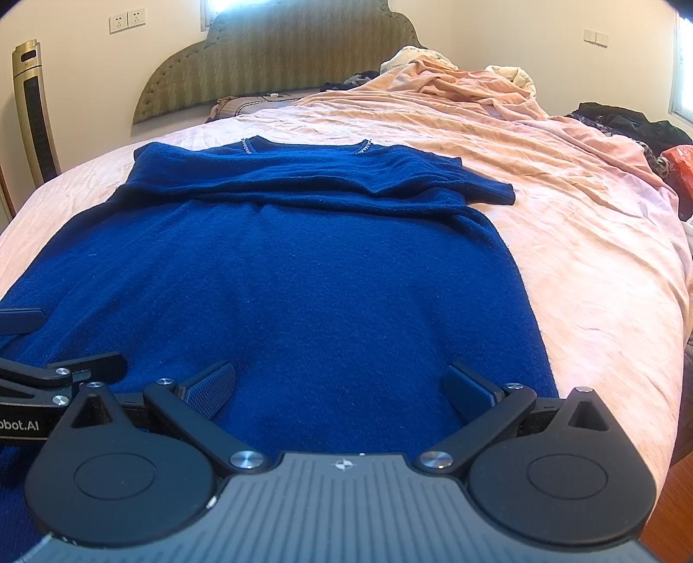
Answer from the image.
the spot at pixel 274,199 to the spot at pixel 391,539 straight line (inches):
11
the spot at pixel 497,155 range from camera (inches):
16
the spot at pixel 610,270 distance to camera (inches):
8
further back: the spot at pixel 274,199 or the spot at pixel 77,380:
spot at pixel 274,199
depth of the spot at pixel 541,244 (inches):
9
